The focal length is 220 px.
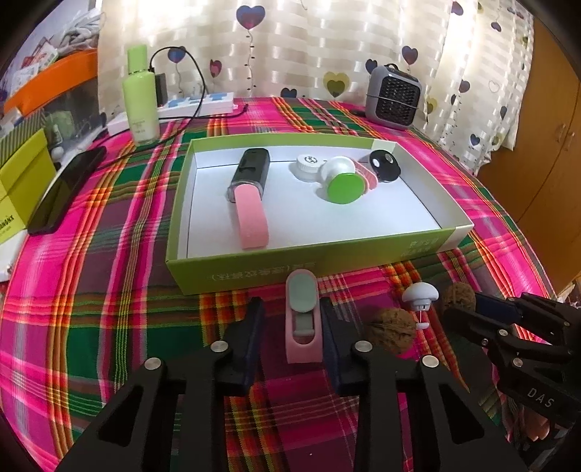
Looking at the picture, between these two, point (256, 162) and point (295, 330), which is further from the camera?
point (256, 162)

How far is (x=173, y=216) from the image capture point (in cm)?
11.7

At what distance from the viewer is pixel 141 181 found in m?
0.192

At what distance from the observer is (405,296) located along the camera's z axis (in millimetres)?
127

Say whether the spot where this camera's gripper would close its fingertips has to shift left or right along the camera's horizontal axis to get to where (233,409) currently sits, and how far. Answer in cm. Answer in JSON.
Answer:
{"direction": "left", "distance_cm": 2.9}

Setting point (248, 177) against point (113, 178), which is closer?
point (248, 177)

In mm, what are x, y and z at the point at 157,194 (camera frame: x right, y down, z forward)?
(-125, -49, 180)

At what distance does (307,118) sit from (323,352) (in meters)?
0.373

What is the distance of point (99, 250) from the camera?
0.135m

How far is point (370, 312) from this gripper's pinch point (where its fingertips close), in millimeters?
53

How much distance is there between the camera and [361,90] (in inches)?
18.38

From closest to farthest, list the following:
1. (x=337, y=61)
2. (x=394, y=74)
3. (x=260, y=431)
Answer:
(x=260, y=431) → (x=394, y=74) → (x=337, y=61)

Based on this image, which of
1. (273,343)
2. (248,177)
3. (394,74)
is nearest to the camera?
(273,343)

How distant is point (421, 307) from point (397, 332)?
0.106ft

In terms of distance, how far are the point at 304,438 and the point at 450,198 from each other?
0.753 ft

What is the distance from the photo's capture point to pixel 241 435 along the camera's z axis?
80 millimetres

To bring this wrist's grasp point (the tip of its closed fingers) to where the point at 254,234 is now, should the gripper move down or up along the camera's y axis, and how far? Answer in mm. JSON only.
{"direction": "up", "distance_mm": 43}

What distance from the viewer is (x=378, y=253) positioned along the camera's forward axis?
0.139 meters

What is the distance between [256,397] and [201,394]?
5.6cm

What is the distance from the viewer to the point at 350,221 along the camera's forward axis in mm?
182

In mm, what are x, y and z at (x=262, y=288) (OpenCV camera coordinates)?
(-17, 26, 135)

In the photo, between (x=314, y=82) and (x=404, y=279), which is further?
(x=314, y=82)

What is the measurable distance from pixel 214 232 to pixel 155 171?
126 mm

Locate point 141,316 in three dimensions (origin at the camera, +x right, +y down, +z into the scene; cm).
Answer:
(-9.2, 4.3, 11.2)

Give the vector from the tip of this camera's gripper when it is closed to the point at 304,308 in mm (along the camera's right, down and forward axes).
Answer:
(7, -5, -26)

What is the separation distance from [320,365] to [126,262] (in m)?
0.150

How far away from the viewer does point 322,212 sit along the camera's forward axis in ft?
0.606
